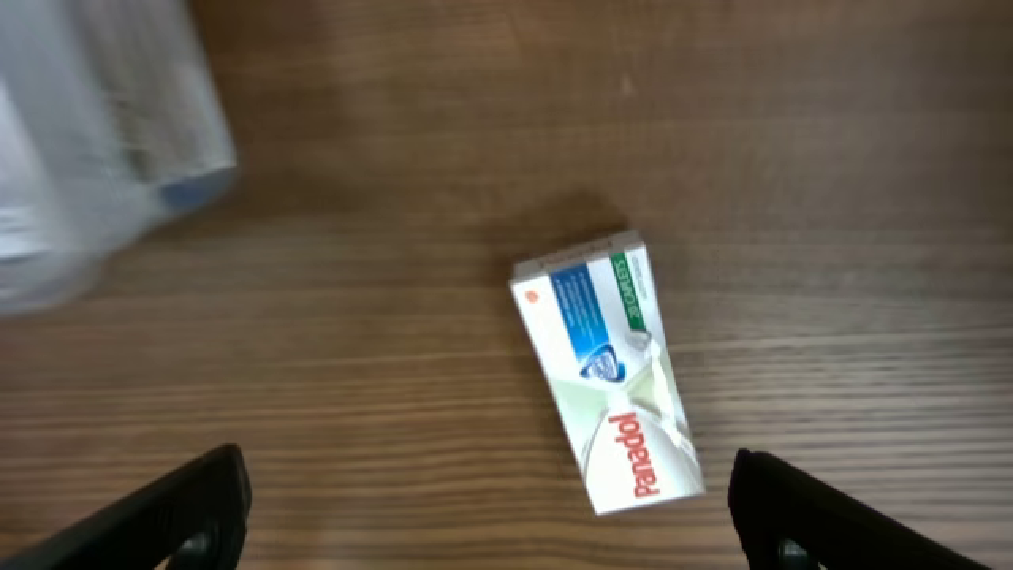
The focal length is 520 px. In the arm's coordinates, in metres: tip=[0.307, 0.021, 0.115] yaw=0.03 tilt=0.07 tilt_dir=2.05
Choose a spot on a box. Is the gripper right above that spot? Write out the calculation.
Box: at (586, 298)
Going straight down, the gripper lands at: (512, 271)
Offset right in the picture ≈ 0.028 m
Offset up in the picture ≈ -0.006 m
Picture right, in the arm's axes = (cos(yaw), sin(yaw)) = (cos(0.03), sin(0.03)) = (1.000, 0.030)
Picture up, in the arm's axes = (-sin(yaw), cos(yaw)) = (-0.030, 1.000)
Move = offset right × picture right + offset up × picture up = 0.028 × (1.000, 0.030) + (-0.006) × (-0.030, 1.000) = (0.028, -0.005) m
Target = tip + move = (0.307, 0.021) + (0.028, -0.005) = (0.335, 0.016) m
Distance to move = √(0.028² + (-0.005)²) = 0.028 m
Lined up (within 0.02 m)? 0.028 ≥ 0.02, so no
